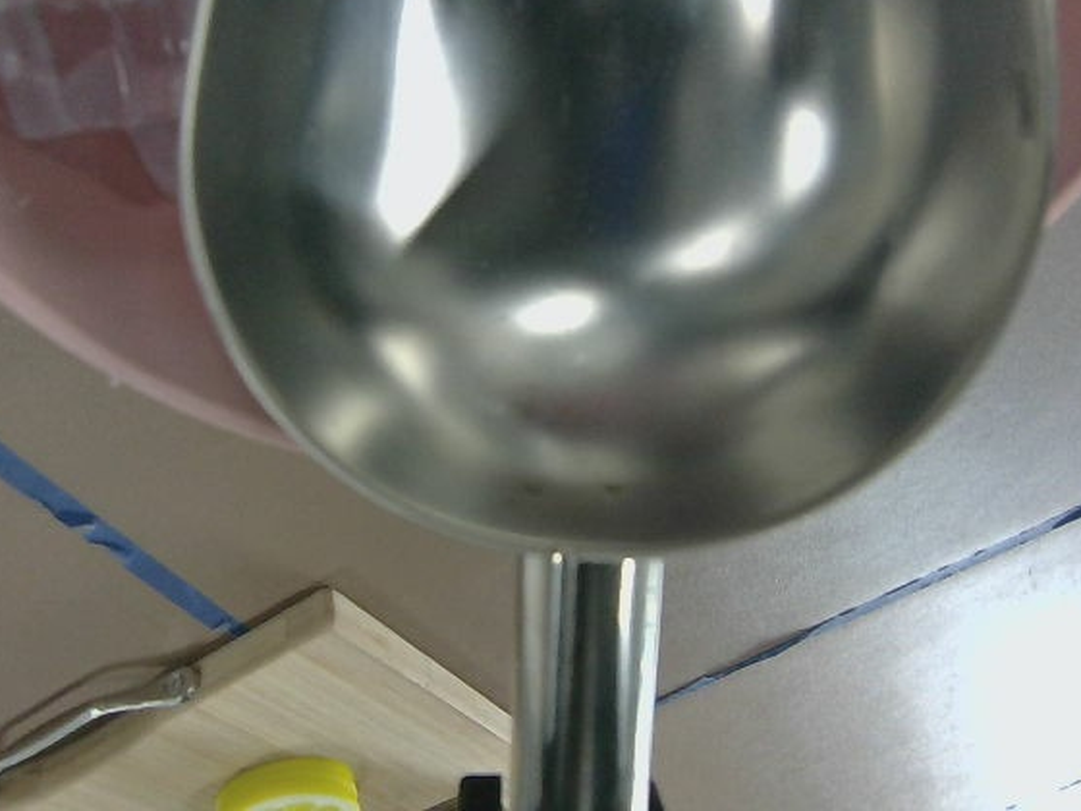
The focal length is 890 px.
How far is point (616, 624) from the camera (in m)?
0.112
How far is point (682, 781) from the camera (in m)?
0.509
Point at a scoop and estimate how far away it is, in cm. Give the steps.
Position in the image: (616, 207)
Endpoints: (230, 347), (981, 347)
Apparent size = 981 - 230 = 751 px
Physical size ≈ 9.7 cm
Distance from the camera = focal length × physical size / apparent size = 890 × 9.7 / 751 = 11.5 cm
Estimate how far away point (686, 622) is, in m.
0.403
